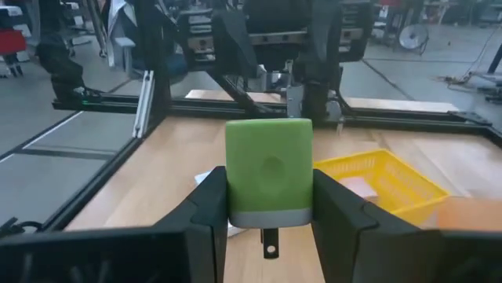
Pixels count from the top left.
**Question:** What distance separates the yellow basket seen at column 410, row 196 from the camera? [cm] A rough figure will do. Answer in JSON.
**Answer:** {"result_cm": 34}

**Question:** Determine whether the green block seen at column 269, row 142 is wider than 6.2 cm. Answer in JSON.
**Answer:** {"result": false}

**Question:** distance camera the green block seen at column 269, row 142
[cm] A rough figure will do. Answer in JSON.
**Answer:** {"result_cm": 8}

